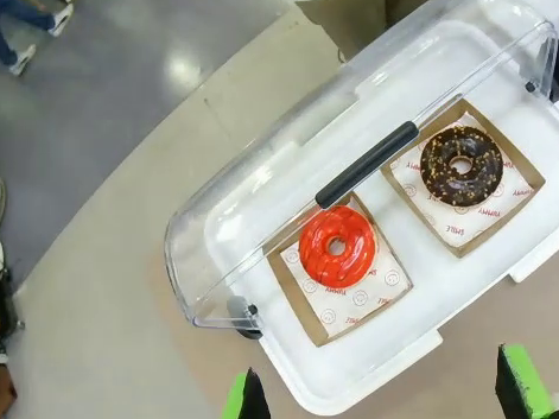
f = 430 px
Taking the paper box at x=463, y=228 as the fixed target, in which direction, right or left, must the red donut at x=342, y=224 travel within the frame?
Right.
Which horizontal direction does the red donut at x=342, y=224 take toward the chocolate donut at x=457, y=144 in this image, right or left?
Right.
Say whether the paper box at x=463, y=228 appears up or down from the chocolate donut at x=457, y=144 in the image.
Down.
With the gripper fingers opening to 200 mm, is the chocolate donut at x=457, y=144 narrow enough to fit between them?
Yes.
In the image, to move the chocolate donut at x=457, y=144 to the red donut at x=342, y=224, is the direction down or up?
Down.
